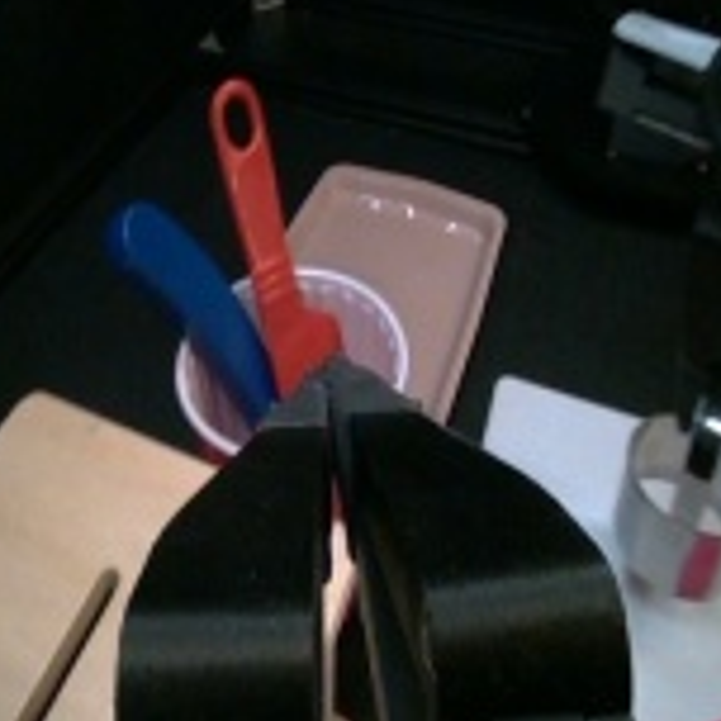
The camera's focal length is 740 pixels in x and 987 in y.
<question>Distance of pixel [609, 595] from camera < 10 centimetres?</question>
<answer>Yes</answer>
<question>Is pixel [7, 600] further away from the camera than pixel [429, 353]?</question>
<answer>No</answer>
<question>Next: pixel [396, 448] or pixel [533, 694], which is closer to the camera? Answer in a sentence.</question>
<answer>Weighing pixel [396, 448] against pixel [533, 694] for camera distance, the nearer is pixel [533, 694].</answer>
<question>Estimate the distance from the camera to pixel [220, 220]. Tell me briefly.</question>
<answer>In camera coordinates, pixel [220, 220] has a depth of 57.4 centimetres.</answer>
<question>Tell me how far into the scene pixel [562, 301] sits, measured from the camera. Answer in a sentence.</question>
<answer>In this image, the depth of pixel [562, 301] is roughly 51.3 centimetres.</answer>
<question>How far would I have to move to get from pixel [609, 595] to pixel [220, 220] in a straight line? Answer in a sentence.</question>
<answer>In the real scene, pixel [609, 595] and pixel [220, 220] are separated by 52.5 centimetres, point to point.</answer>
